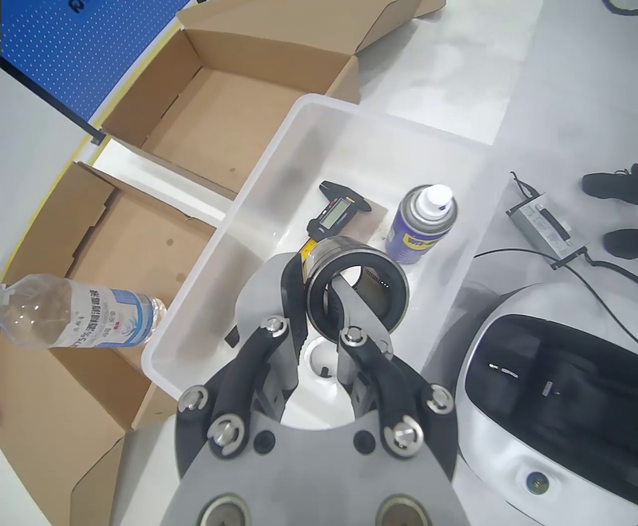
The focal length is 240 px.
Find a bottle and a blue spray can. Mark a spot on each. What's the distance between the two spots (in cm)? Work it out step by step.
Bottle: pixel (109, 322), depth ≈ 22.8 cm
Blue spray can: pixel (426, 214), depth ≈ 17.2 cm
Difference across the image ≈ 29.9 cm
Depth difference = 22.8 - 17.2 = 5.6 cm
Total distance = √(difference across the image² + depth difference²) = √(29.9² + 5.6²) = 30.4 cm
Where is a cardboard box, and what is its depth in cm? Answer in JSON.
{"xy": [70, 406], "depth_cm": 24.2}
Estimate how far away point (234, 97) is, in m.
0.378
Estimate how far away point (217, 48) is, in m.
0.362
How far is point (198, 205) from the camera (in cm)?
34.4
